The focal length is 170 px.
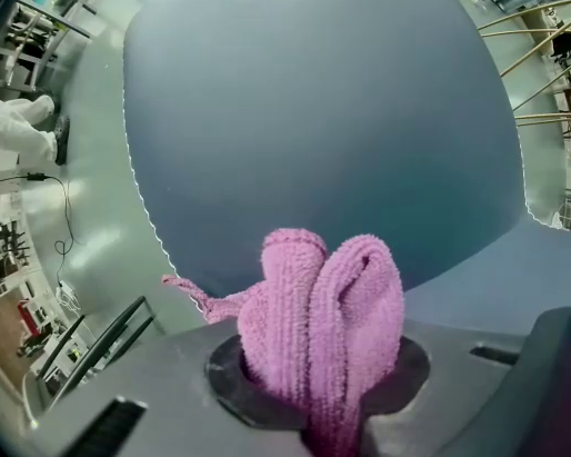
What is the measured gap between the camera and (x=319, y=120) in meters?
0.359

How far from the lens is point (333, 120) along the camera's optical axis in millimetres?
350

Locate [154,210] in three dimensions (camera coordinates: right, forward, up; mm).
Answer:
(-517, 593, 65)

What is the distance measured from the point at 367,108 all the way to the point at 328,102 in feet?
0.316

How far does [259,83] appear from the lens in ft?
1.201

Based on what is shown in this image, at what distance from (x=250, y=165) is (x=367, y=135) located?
0.310m

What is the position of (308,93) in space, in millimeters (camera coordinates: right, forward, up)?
(46, 345, 334)

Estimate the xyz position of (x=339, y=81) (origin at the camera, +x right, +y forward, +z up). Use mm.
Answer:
(120, 315, 361)

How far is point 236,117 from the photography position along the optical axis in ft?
1.342

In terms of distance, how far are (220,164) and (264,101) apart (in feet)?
0.691

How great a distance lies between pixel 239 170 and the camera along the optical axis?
451 mm

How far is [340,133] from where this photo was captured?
0.356 m

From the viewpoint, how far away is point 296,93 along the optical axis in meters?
0.352

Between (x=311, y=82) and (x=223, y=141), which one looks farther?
(x=223, y=141)

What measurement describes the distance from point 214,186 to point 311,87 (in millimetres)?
381

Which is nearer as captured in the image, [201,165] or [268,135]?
[268,135]

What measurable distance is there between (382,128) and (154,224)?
844 millimetres

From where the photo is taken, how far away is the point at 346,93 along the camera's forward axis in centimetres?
32.1

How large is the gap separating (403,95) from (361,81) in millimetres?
112

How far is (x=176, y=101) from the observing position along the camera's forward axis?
0.445m
